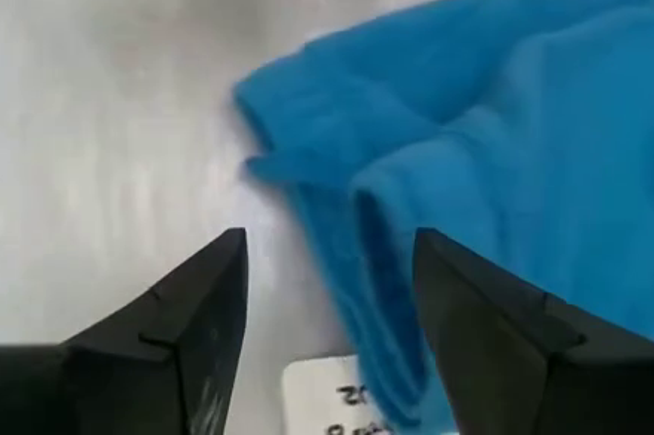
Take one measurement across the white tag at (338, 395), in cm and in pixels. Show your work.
Physical span ≈ 2.9 cm
Opposite edges: (283, 395), (369, 395)
Span in the image = 369 - 283 = 86 px
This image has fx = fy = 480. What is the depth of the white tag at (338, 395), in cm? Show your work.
Depth = focal length · physical span / span in the image = 480 · 2.9 / 86 = 16.2 cm
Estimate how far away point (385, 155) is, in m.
0.173
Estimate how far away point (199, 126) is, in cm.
18.4
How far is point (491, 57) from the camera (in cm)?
19.7
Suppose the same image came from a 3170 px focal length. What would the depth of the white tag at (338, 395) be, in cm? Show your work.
Depth = focal length · physical span / span in the image = 3170 · 2.9 / 86 = 106.9 cm
